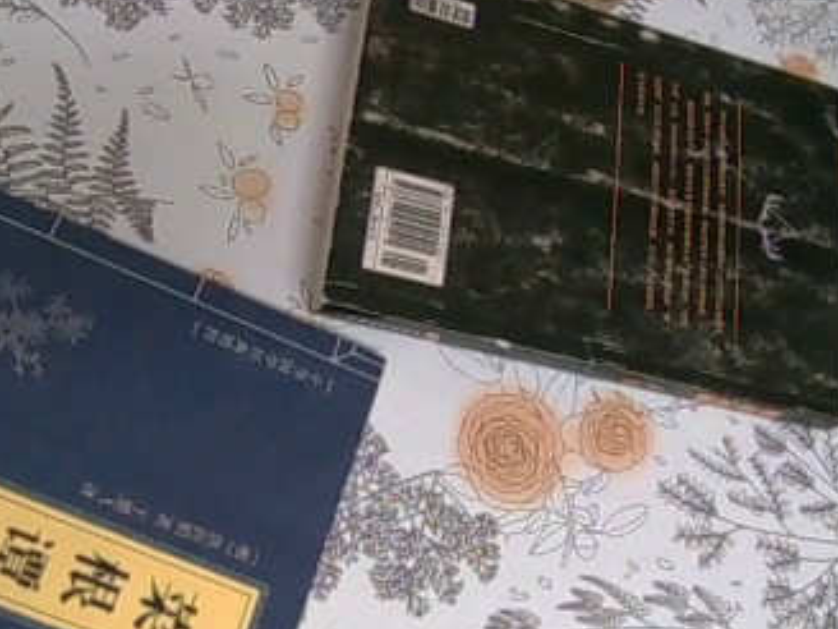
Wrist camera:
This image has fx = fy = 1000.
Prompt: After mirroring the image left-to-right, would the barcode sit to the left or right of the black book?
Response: right

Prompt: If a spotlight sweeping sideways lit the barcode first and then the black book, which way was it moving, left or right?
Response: right

